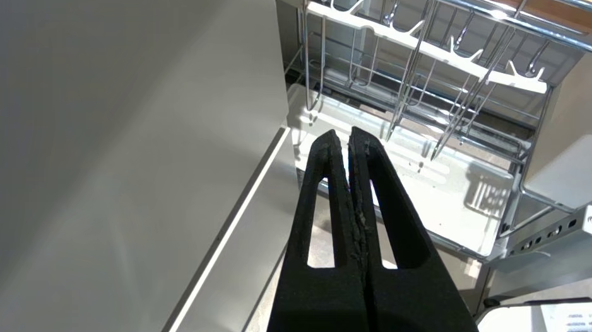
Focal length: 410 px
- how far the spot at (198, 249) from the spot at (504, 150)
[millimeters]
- Approx. 582 millimeters
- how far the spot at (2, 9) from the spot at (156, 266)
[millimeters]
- Approx. 223 millimeters
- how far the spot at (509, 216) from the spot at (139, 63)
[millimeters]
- Approx. 639 millimeters
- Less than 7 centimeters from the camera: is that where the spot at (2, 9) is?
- No
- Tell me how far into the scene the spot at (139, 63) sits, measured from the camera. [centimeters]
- Approx. 19.8 centimeters
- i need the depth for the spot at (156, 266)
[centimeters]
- Approx. 31.0 centimeters
